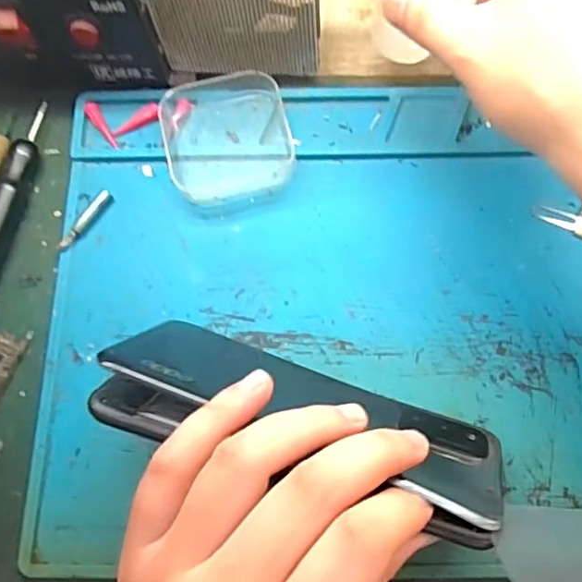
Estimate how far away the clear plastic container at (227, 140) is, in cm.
30.3
